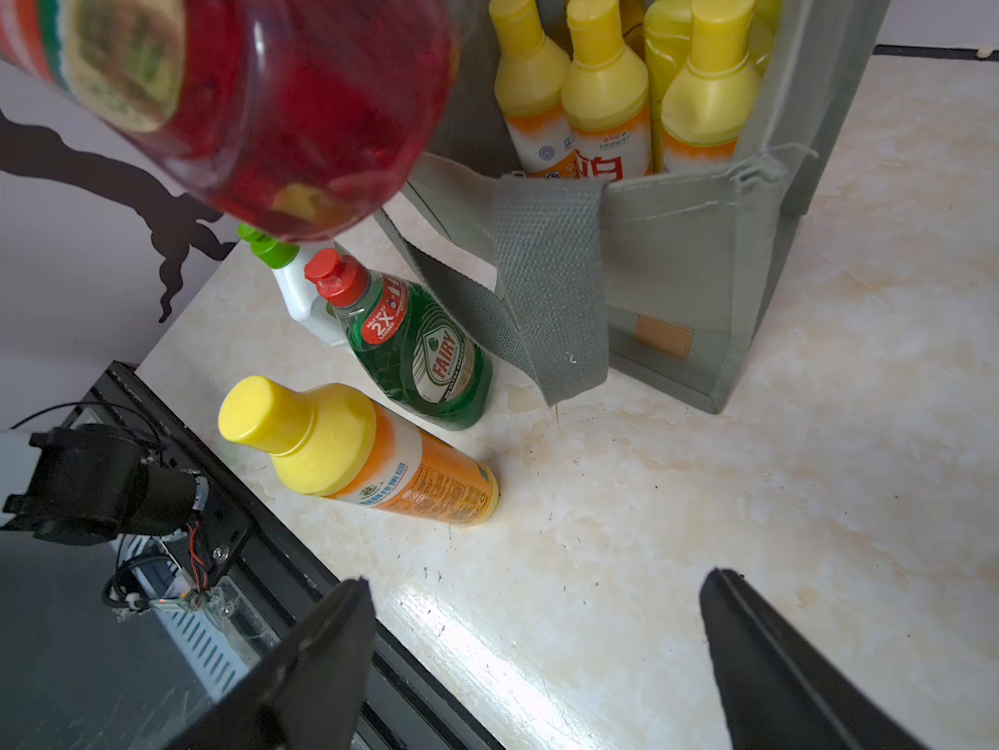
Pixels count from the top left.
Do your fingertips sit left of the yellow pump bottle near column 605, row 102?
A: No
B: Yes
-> B
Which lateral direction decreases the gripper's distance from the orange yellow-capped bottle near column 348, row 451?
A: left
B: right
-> A
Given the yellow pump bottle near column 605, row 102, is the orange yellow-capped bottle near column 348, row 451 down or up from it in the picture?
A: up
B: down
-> B
